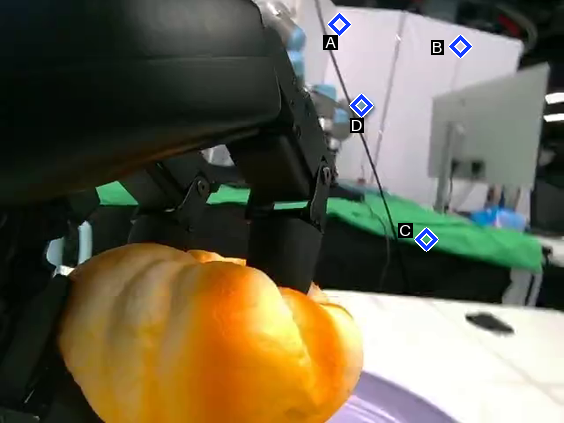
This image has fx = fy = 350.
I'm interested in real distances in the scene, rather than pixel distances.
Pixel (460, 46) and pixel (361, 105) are 4 feet apart.
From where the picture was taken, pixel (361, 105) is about 4 feet away.
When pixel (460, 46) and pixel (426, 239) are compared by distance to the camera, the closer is pixel (426, 239).
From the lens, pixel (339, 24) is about 7 feet away.
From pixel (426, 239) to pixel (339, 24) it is 6 feet.
